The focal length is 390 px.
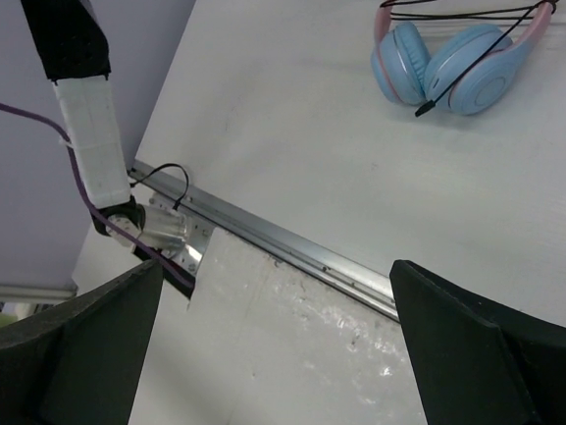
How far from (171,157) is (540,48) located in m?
0.600

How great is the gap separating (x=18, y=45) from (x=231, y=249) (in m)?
0.535

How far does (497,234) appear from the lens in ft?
1.208

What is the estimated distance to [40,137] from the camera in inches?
29.10

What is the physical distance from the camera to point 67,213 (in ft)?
2.685

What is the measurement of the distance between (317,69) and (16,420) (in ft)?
1.825

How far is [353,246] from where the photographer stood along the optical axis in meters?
0.461

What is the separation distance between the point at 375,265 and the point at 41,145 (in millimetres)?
681

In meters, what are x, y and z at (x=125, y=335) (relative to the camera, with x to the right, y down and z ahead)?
(-0.047, 0.037, 0.114)

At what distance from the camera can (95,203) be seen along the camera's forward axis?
519mm

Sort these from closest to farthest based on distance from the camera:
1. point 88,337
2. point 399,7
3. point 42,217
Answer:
point 88,337
point 399,7
point 42,217

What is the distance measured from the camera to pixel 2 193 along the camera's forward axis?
723mm

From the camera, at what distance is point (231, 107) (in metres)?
0.664

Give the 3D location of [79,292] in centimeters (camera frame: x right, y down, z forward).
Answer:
(-44.1, 17.5, 83.0)

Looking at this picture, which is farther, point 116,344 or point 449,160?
point 449,160

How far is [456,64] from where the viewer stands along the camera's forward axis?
1.161 feet

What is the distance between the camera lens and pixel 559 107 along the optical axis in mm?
359

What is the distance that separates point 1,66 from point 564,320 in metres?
0.878

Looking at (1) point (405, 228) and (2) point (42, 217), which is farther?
(2) point (42, 217)

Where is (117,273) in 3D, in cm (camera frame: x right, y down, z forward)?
(-32.6, 12.0, 75.5)

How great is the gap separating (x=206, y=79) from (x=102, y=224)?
1.122ft

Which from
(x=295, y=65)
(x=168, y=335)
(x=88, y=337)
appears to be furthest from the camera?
(x=168, y=335)
